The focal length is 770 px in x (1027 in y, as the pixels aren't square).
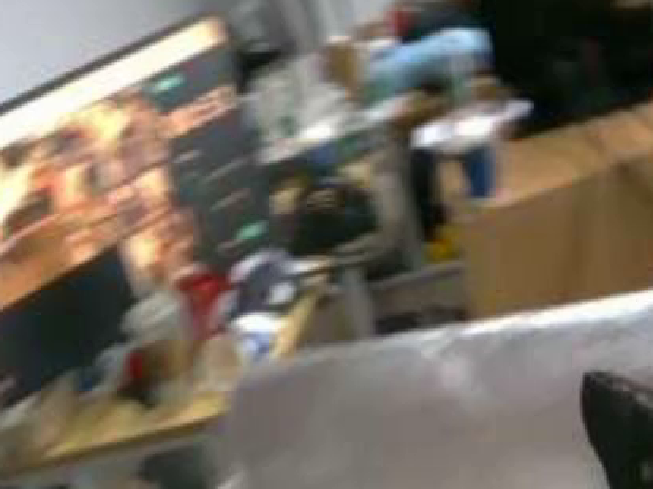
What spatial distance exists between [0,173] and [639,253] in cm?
117.2

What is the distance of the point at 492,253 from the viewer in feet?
5.17

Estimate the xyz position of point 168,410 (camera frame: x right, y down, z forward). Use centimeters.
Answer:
(-28.4, 22.2, 134.2)

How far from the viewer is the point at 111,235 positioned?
1.38m

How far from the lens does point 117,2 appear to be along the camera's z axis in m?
4.71

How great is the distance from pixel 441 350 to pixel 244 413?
10.5 cm

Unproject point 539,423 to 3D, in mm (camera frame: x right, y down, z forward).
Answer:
(96, 63, 372)

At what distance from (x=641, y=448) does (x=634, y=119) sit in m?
1.71

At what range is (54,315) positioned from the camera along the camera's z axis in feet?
4.28

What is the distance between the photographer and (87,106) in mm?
1368

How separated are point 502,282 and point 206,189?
1.941 feet

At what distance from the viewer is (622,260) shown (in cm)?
156.5

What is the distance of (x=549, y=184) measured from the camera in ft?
5.15

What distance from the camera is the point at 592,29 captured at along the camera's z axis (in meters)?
1.76

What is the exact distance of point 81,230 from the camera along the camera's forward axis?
134.4 cm

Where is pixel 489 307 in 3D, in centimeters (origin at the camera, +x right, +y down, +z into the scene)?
(31.2, 9.8, 159.7)

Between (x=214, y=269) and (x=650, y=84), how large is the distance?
3.141 ft
